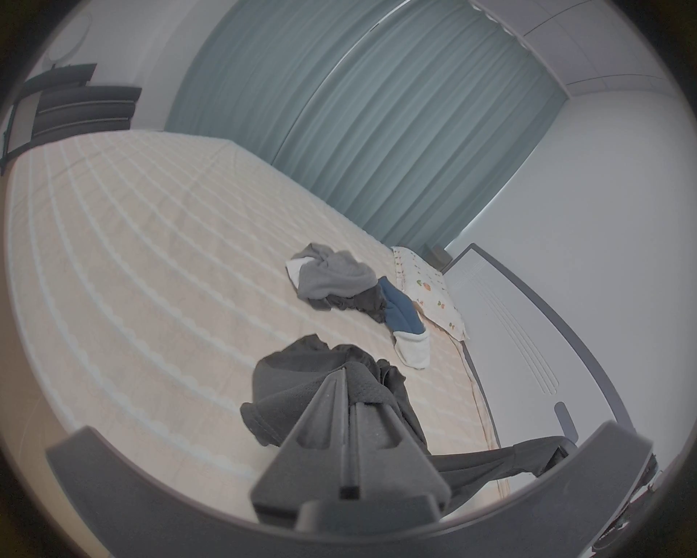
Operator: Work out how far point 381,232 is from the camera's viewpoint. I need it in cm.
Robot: Roughly 162.9 centimetres.
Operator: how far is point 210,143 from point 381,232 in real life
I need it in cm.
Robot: Roughly 144.6 centimetres.
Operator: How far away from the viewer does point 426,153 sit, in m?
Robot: Roughly 1.256 metres.
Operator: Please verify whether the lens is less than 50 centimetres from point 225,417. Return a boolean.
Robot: True
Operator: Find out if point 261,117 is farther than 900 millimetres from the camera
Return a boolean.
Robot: True
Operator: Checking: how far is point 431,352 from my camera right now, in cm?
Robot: Roughly 63.8 centimetres.
